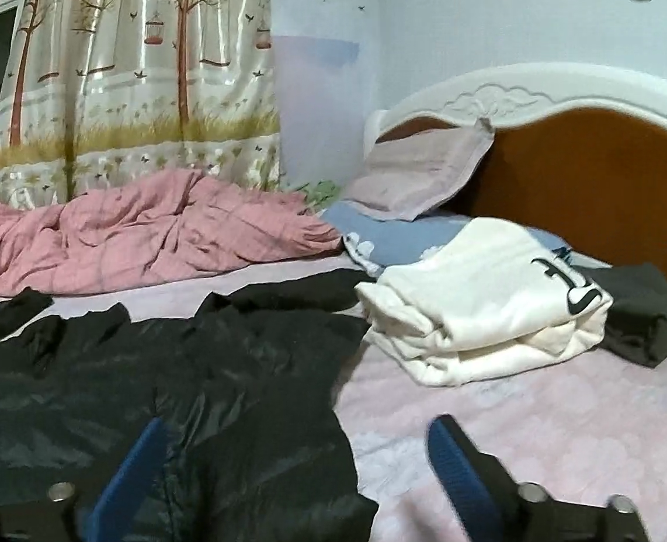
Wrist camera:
farther from viewpoint the spot at pixel (572,124) vs the spot at pixel (368,81): spot at pixel (368,81)
Distance (the spot at pixel (572,124), the spot at pixel (480,122)) (centimetres): 28.6
Distance (the spot at pixel (172,103), the spot at pixel (371,497)) (centimetres): 138.9
distance between the spot at pixel (368,81) and the spot at pixel (77,222) (centimetres): 135.3
depth of the spot at pixel (172,103) (centimetres): 115.4
the spot at pixel (480,122) depth estimate (centimetres): 88.0
proximity winner the spot at pixel (77,222) vs the spot at pixel (258,148): spot at pixel (77,222)
lens-to-spot at pixel (371,497) distance (centimetres): 19.1
